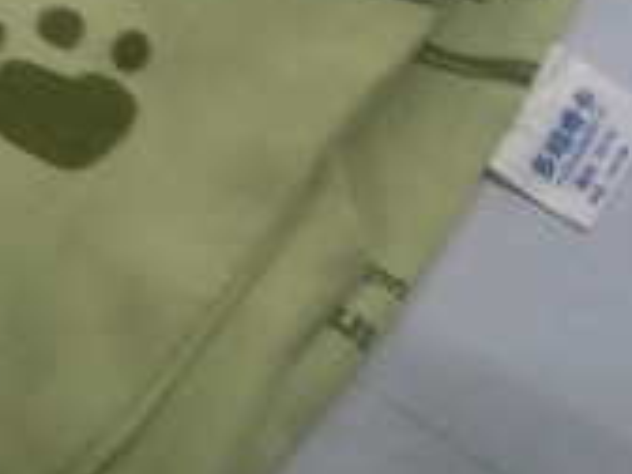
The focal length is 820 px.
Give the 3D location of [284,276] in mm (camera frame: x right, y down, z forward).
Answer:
(-5, 6, 119)

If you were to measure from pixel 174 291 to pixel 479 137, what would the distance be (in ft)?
0.196

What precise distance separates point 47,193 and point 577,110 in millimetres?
90

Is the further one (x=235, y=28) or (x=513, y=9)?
(x=513, y=9)

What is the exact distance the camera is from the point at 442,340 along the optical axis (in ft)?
0.449

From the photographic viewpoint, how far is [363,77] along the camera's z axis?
123 mm

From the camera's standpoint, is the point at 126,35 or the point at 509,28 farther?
the point at 509,28

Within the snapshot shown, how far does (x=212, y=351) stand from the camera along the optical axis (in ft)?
0.372

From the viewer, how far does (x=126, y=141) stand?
117 mm

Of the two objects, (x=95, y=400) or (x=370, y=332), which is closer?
(x=95, y=400)

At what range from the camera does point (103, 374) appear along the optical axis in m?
0.108

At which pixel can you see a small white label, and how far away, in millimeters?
(573, 137), 146 millimeters

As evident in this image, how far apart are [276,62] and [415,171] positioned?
3.1 cm

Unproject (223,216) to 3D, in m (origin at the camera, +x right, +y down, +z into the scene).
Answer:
(-0.014, -0.003, 0.117)

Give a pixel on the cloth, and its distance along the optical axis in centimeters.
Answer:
[16,171], 11.3 centimeters

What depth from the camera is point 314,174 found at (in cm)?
12.2

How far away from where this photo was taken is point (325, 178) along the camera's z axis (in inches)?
4.98

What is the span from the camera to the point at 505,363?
13.7 centimetres

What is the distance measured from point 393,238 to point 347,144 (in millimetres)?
17
